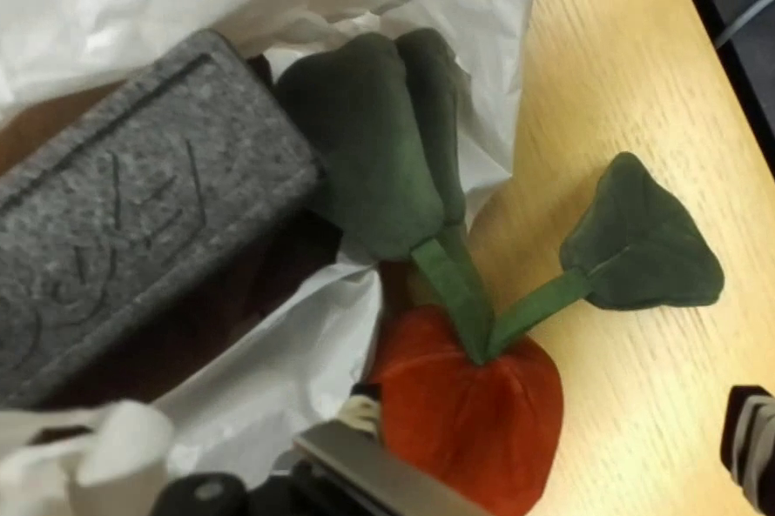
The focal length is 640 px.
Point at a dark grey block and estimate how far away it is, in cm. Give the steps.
Location: (94, 227)
Opposite edges: (15, 167), (137, 328)
Apparent span = √((137 - 15)² + (328 - 167)²) = 202 px
True span ≈ 5.1 cm
Distance = focal length × true span / apparent span = 640 × 5.1 / 202 = 16.2 cm
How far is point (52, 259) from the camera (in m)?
0.168
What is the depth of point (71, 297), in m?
0.168
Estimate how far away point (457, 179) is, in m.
0.216
